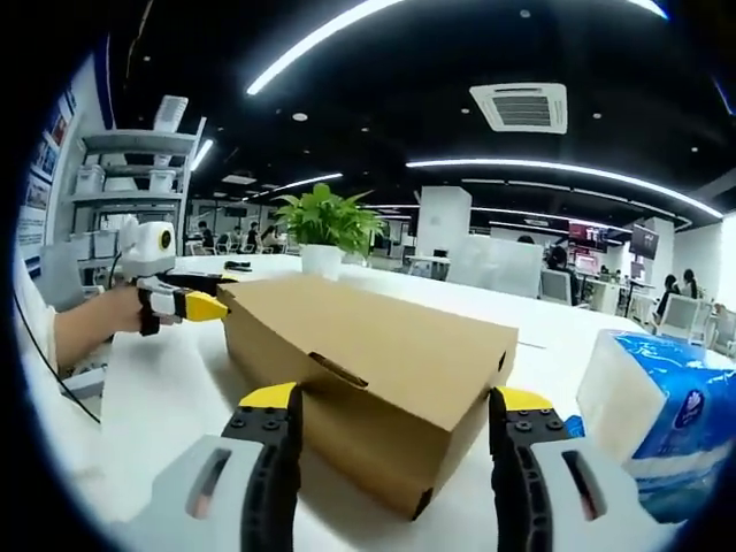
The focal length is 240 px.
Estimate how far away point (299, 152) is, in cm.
392.2
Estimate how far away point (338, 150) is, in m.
3.88
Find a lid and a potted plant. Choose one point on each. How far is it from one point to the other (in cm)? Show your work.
Lid: at (426, 359), depth: about 12.0 cm
Potted plant: at (330, 227), depth: about 73.4 cm
Difference in the image plane: about 28.8 cm
Depth difference = 73.4 - 12.0 = 61.4 cm
Straight-line distance = sqrt(difference in the image plane^2 + depth difference^2) = sqrt(28.8^2 + 61.4^2) = 67.8 cm
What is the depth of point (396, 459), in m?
0.09
